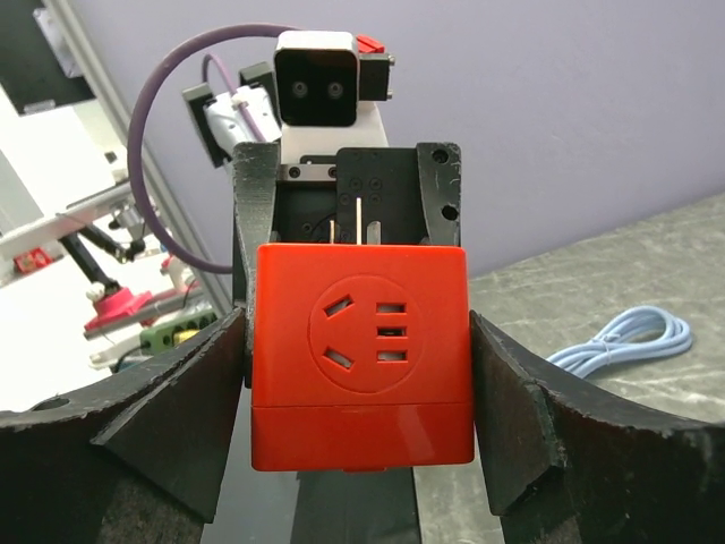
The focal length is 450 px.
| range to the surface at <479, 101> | 71.3 cm. |
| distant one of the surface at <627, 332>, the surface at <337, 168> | The surface at <627, 332>. |
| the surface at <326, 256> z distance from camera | 11.9 cm. |
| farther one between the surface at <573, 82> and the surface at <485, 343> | The surface at <573, 82>. |
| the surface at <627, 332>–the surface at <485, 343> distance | 42.5 cm. |
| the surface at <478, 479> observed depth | 39.4 cm. |
